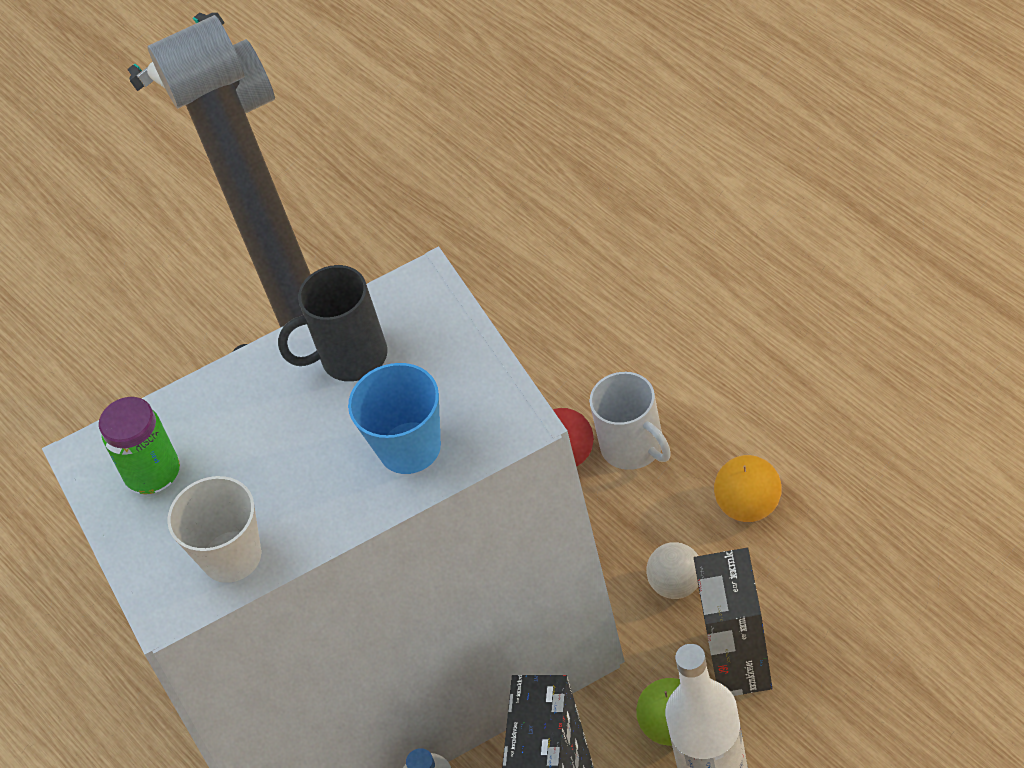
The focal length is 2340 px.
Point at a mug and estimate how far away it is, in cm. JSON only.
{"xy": [628, 421], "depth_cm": 294.0}
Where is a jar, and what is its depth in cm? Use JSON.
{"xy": [138, 445], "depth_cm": 234.3}
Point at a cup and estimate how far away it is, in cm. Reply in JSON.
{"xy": [398, 416], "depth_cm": 239.6}
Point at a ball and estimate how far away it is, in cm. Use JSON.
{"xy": [672, 570], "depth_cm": 273.1}
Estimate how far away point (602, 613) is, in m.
2.636
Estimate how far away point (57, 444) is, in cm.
246.6
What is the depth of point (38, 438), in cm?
308.5
